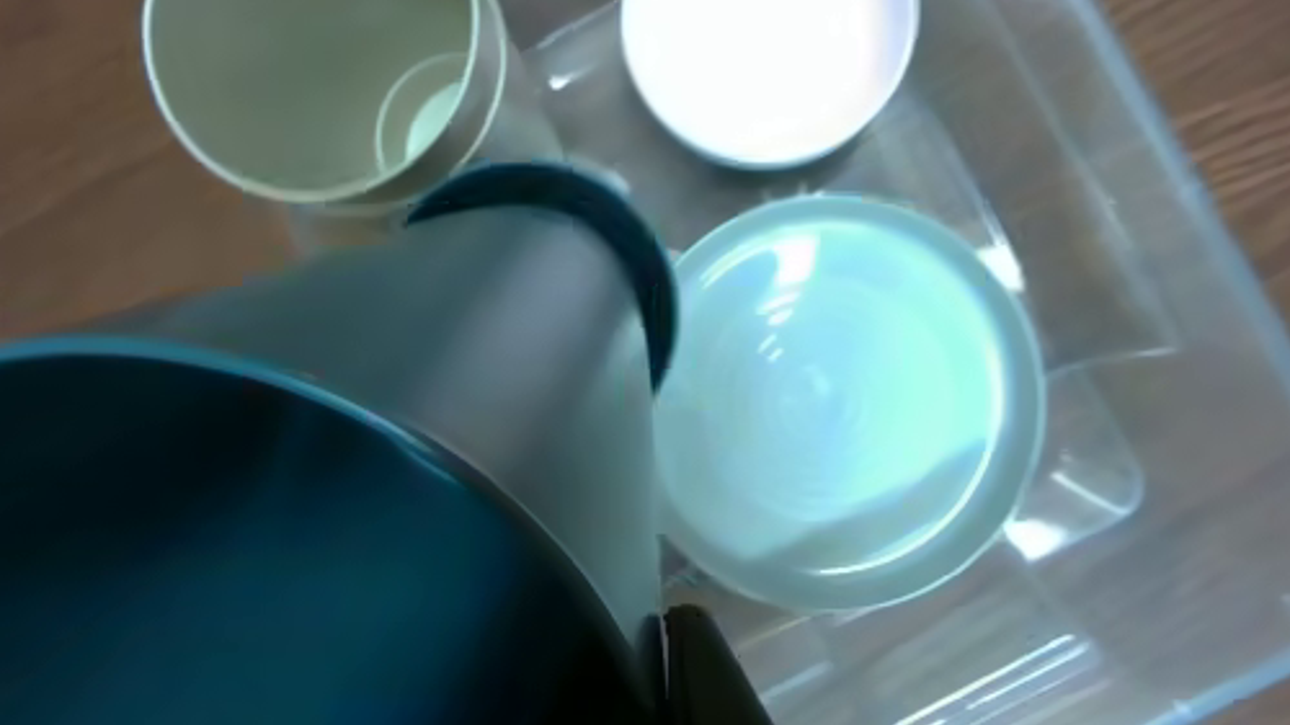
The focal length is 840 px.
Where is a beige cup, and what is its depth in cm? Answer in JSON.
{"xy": [308, 32], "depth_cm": 28.2}
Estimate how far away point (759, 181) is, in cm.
41.4
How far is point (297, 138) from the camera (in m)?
0.289
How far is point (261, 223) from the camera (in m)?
0.436
